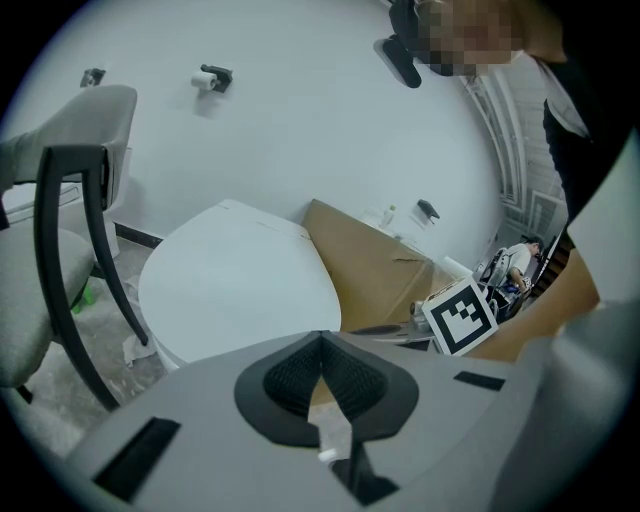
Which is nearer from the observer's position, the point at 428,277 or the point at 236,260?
the point at 428,277

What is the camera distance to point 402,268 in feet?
0.85

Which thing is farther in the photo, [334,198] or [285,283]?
[334,198]

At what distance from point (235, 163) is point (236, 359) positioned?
2.999 feet

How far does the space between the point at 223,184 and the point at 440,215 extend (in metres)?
1.86

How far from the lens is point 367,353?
0.07m

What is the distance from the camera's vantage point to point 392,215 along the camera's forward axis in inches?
30.50

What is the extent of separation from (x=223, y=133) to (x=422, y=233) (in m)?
1.73

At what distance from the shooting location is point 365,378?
6.1cm

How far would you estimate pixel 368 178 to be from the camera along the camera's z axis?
915mm

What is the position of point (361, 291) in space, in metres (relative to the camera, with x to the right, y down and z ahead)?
(0.100, 0.077, 0.330)

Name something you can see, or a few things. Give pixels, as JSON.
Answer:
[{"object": "lid", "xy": [234, 285]}]

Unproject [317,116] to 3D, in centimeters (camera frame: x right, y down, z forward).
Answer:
(0.3, -78.6, 66.1)

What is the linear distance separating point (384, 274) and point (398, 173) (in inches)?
40.69

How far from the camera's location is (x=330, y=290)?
1.193 feet

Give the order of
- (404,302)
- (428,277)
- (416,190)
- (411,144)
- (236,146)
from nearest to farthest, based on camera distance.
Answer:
(428,277), (404,302), (236,146), (411,144), (416,190)

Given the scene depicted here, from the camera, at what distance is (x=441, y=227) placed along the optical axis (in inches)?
53.25

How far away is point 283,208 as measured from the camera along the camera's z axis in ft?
2.83
